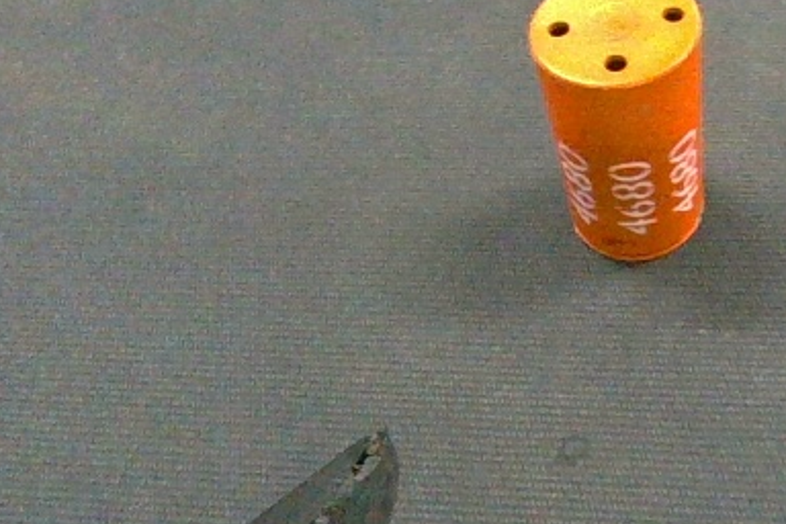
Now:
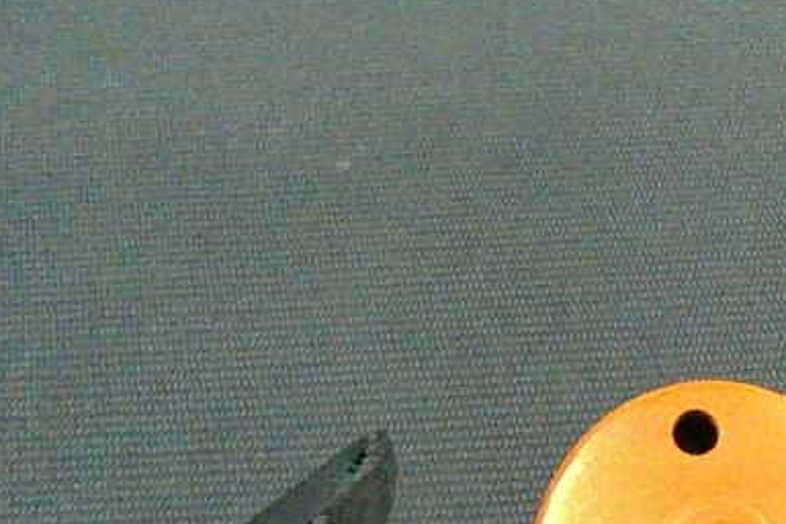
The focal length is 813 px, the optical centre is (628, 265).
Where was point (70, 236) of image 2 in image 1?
[297, 14]
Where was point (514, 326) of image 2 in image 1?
hidden
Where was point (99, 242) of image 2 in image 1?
[313, 17]
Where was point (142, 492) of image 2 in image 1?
[332, 133]
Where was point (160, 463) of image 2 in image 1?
[343, 120]
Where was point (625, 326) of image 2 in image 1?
hidden
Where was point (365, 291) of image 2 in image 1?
[467, 44]
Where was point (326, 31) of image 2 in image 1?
out of view
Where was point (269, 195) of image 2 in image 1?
out of view
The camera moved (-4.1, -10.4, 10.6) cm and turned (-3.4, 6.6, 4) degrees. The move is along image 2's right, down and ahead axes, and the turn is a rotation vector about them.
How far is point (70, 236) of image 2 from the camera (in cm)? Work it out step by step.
Same point in image 1: (297, 14)
Lens distortion: small
With the camera's turn undone = (297, 14) rotated by (3.4, -6.6, -4) degrees = (153, -27)
Shift in y = -27 - 236 = -263 px
Pixels from centre = -27 - 265 = -292 px
Depth = (focal length * move down - pixels from centre * move ahead) / shift = (813 * (-10.4) - (-292) * 10.6) / (-263) = (-8455.2 - (-3095.2)) / (-263) = -5360 / (-263) = 20.4 cm
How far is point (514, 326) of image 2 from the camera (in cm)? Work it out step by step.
Same point in image 1: hidden, so can't triangulate
Depth by eye: about 18.5 cm
